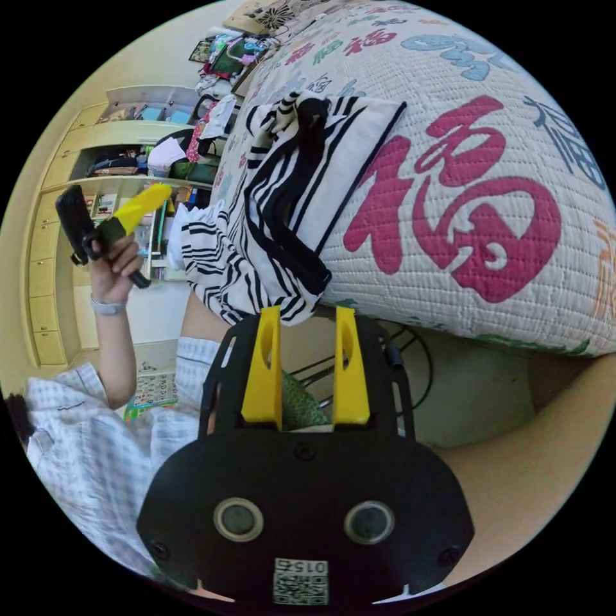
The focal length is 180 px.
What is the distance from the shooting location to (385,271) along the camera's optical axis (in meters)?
0.12

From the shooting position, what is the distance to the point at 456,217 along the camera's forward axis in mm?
72

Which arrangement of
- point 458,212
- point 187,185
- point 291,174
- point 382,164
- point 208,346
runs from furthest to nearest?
point 187,185 > point 208,346 > point 291,174 > point 382,164 > point 458,212

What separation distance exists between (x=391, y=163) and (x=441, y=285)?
0.09 m

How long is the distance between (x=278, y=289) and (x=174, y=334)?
2.48 metres

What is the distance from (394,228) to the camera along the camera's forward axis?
104 millimetres

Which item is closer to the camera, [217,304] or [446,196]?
[446,196]

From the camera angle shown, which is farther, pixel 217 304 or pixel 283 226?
pixel 217 304

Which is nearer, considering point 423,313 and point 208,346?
point 423,313

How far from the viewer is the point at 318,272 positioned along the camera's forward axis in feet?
0.52

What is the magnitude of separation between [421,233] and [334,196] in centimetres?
7.0

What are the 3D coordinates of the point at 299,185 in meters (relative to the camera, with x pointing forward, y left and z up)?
(0.132, 0.008, 0.108)

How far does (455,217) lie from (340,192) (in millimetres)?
83

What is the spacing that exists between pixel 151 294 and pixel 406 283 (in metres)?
2.45

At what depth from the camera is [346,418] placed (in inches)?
2.29

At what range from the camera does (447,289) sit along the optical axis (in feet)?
0.31

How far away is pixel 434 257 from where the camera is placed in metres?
0.09

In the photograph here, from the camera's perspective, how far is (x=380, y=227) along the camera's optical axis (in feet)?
0.36

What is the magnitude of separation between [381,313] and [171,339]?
101.93 inches

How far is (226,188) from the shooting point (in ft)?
1.23

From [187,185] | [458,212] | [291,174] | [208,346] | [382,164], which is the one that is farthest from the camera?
[187,185]

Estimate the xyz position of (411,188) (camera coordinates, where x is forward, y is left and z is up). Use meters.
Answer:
(0.087, -0.065, 0.079)

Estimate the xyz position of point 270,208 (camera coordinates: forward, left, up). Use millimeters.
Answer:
(137, 33, 89)
